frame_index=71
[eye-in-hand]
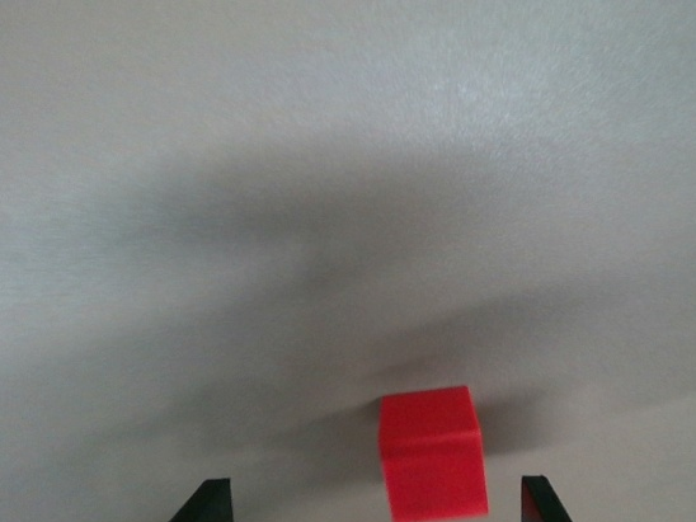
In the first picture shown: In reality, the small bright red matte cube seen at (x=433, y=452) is 3.5 centimeters wide.
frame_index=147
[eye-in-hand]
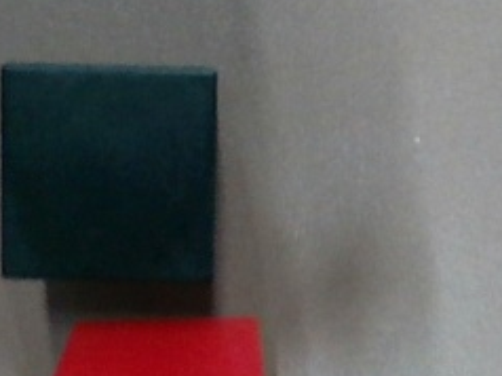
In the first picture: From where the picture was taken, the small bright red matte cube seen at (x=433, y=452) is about 16.6 centimeters away.
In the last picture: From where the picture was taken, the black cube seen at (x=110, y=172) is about 13.7 centimeters away.
